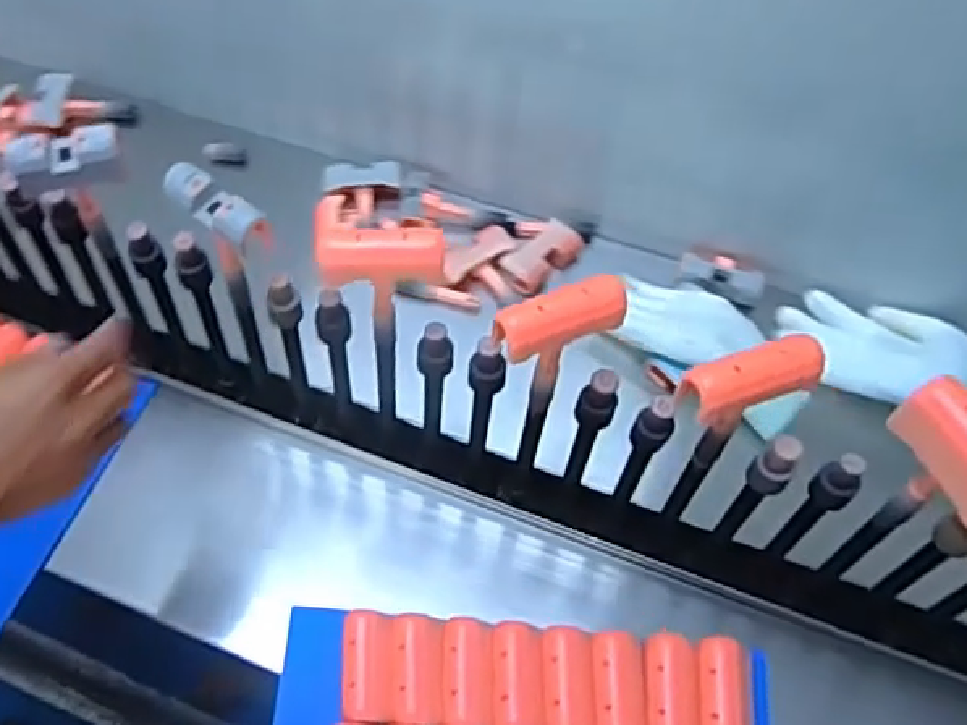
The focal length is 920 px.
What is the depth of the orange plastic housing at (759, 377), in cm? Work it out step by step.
Edges: (677, 398), (822, 348)
Actual span ≈ 8.5 cm
Span in pixels = sqrt((822 - 677)^2 + (398 - 348)^2) = 153 px
Depth = focal length * actual span / span in pixels = 920 * 8.5 / 153 = 51.1 cm
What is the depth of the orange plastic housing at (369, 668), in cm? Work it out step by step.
Edges: (368, 611), (365, 723)
Actual span ≈ 7.8 cm
Span in pixels = sqrt((368 - 365)^2 + (723 - 611)^2) = 112 px
Depth = focal length * actual span / span in pixels = 920 * 7.8 / 112 = 64.1 cm
